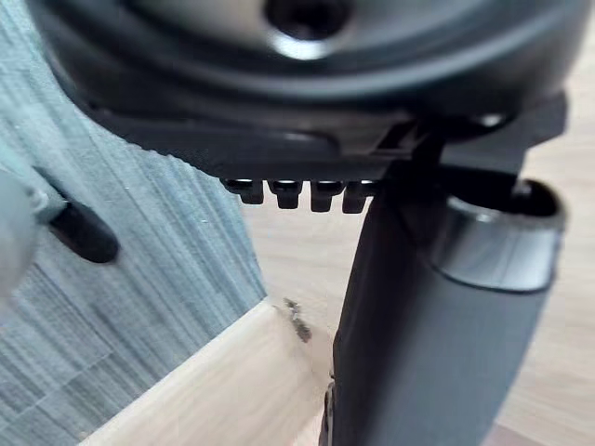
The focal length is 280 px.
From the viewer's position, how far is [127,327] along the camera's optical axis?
546 mm

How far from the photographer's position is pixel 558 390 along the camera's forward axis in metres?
0.20

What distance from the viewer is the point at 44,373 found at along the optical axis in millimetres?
477

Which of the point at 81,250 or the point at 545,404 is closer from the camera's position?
the point at 545,404

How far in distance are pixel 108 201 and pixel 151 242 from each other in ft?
0.34

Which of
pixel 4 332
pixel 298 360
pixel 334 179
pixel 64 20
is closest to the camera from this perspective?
pixel 64 20

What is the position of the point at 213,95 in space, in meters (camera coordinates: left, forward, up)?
(0.016, 0.046, 0.024)

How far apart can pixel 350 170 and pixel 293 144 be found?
19 millimetres

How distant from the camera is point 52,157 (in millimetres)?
465

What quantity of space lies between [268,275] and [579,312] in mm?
503

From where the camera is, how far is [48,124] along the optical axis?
45.7 cm

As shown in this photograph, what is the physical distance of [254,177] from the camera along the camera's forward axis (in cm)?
8.6

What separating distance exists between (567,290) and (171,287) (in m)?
0.62

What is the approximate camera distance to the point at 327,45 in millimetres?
42

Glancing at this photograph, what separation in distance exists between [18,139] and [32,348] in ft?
1.15

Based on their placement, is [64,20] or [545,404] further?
[545,404]

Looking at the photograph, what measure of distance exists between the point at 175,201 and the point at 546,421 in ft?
2.06

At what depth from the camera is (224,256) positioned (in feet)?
2.09

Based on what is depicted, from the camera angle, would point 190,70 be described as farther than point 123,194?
No

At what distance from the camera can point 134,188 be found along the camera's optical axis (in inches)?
20.95

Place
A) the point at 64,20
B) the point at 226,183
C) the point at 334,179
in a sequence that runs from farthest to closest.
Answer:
the point at 226,183
the point at 334,179
the point at 64,20

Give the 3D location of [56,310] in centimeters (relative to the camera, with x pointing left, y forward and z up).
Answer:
(44.3, 48.2, -12.8)

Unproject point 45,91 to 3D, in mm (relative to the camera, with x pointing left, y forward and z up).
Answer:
(437, 449, 243)
